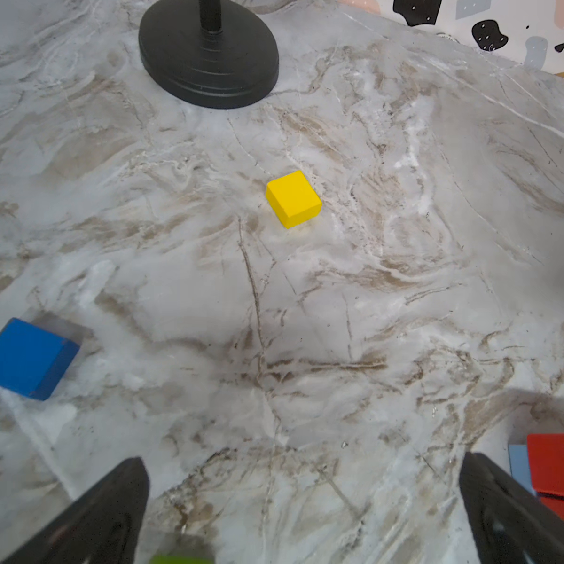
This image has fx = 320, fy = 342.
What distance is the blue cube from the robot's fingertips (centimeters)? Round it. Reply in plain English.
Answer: I estimate 15 cm.
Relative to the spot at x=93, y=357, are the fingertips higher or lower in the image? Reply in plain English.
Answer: In the image, the fingertips appear lower than the spot at x=93, y=357.
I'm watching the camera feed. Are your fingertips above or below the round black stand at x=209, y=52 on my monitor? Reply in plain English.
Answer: The fingertips appear below the round black stand at x=209, y=52 in the image.
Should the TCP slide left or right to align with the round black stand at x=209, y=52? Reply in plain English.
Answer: Going by the photo, left.
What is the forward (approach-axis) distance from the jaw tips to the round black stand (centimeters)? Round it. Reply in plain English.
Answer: 25 cm.
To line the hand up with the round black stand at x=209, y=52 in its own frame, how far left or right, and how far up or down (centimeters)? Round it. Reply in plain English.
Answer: You'd move 7 cm left and 14 cm up.
